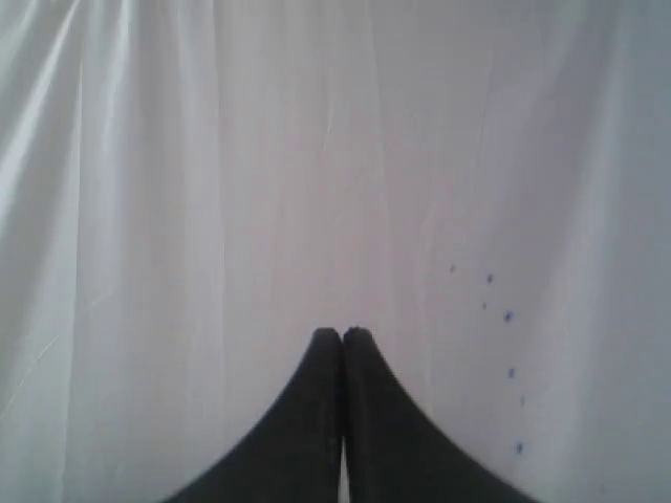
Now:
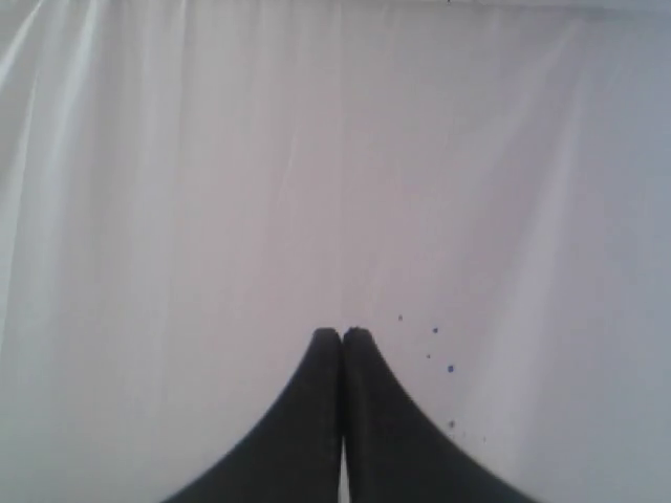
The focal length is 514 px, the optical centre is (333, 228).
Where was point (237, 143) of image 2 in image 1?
[277, 102]
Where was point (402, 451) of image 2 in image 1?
on the gripper
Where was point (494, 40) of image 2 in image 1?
out of view
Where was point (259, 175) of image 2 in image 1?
[301, 131]
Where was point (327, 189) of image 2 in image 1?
[369, 139]
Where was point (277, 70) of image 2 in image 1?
[310, 27]
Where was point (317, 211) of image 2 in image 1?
[360, 161]
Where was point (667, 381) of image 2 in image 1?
out of view
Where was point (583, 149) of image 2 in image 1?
[633, 74]
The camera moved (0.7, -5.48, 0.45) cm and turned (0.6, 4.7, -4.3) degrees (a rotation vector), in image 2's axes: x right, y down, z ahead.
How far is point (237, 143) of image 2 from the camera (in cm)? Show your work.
Same point in image 1: (277, 102)
Lens distortion: small
With the camera's turn undone = (277, 102) rotated by (-0.6, -4.7, 4.3) degrees = (244, 101)
Shift in y = 101 - 143 = -42 px
Pixels from centre = 101 - 228 = -127 px
Depth = (focal length · move down - pixels from centre · move ahead) / shift = (514 · (-5.48) - (-127) · 0.45) / (-42) = (-2816.72 - (-57.15)) / (-42) = -2759.57 / (-42) = 65.7 cm
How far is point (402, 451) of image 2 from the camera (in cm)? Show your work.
Same point in image 1: it moves with the camera, so can't triangulate
Depth ≈ 7.0 cm
